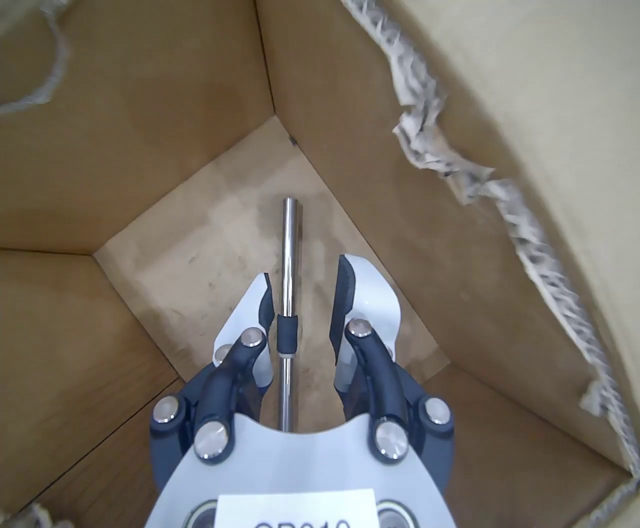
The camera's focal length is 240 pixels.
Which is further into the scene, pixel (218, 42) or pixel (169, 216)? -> Pixel (169, 216)
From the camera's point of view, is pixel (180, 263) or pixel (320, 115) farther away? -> Pixel (180, 263)
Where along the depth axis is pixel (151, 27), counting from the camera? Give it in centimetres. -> ~10.2 cm
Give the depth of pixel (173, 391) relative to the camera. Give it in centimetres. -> ~22.5 cm
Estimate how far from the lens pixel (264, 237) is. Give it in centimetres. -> ~23.1 cm
